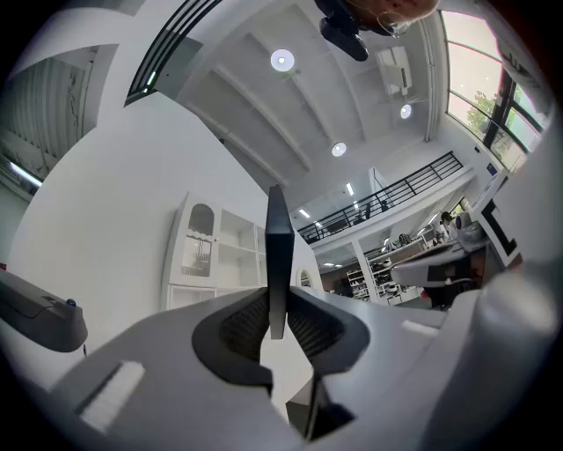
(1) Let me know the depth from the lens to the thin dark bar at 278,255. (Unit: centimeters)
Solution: About 8.6 centimeters.
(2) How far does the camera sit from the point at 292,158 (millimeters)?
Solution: About 4550 millimeters.
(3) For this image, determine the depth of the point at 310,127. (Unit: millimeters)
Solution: About 3747 millimeters.
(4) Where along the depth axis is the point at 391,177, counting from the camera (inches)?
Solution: About 159.7 inches.
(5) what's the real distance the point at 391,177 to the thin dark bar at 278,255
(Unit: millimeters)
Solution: About 6083 millimeters.
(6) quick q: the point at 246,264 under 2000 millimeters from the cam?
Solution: Yes.
